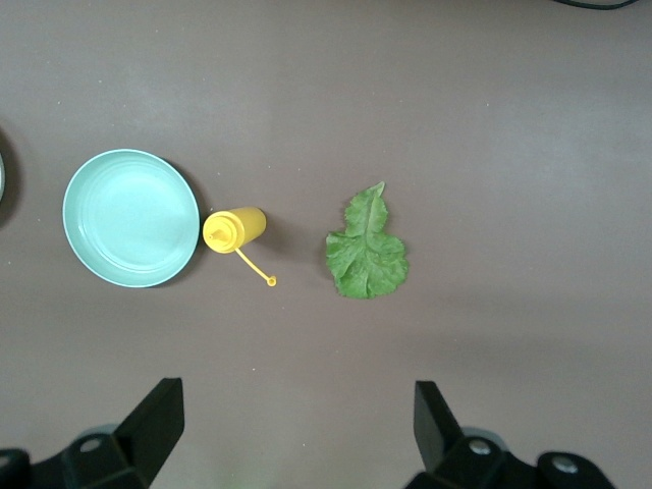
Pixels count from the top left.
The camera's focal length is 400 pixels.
From the wrist camera's view, which side of the green lettuce leaf faces away from the gripper: right or left?
Answer: Right.
Starting at the yellow squeeze bottle at pixel (235, 226) and applying the offset to the green lettuce leaf twice, on which side of the green lettuce leaf do you land, left or right?
Answer: Right.
If the wrist camera were remounted upside down, on which side of the yellow squeeze bottle at pixel (235, 226) would the gripper show up in its photos, right or left?
Answer: Left.
